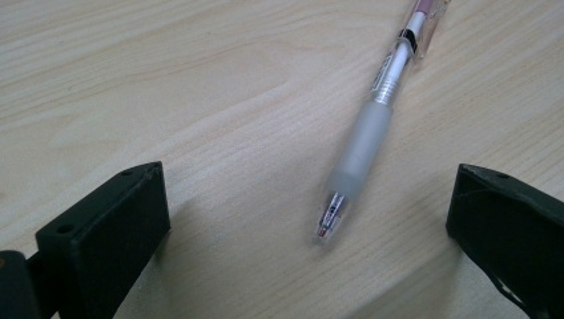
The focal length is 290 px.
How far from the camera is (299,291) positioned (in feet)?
0.29

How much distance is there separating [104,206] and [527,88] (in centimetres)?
16.1

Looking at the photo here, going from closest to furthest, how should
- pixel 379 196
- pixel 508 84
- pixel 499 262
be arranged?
pixel 499 262 < pixel 379 196 < pixel 508 84

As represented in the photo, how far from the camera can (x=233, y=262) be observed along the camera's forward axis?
3.64 inches

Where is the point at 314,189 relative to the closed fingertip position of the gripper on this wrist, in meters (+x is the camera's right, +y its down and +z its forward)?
(0.002, 0.003, -0.011)

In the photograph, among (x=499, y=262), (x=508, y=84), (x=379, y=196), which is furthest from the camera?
(x=508, y=84)

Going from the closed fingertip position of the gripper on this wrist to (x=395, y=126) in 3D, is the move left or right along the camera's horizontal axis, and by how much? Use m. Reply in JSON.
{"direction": "right", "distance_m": 0.035}

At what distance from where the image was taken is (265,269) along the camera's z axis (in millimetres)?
91

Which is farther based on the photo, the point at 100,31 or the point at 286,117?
the point at 100,31

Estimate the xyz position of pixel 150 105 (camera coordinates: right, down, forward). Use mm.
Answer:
(-55, -23, 120)

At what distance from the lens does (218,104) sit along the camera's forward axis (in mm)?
120

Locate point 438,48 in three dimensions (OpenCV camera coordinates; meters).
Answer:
(0.072, -0.052, 0.133)

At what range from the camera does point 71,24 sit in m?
0.14

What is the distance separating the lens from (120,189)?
68 millimetres

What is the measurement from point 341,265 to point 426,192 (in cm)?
4.1

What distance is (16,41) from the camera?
0.450 feet

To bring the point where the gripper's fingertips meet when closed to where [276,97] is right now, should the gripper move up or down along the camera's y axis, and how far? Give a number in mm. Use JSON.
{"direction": "up", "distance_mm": 33}

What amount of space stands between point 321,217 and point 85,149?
0.305 ft

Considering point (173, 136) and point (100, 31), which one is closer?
point (173, 136)

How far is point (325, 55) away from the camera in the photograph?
0.13 metres

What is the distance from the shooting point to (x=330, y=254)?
9.3 cm

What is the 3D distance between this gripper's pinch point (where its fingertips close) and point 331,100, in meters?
0.04

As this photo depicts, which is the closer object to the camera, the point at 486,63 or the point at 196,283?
the point at 196,283

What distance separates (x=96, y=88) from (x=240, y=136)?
6.9 centimetres

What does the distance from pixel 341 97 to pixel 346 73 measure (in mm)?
14

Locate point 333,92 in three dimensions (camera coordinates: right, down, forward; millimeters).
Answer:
(22, -28, 122)

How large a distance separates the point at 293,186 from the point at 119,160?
0.07 meters
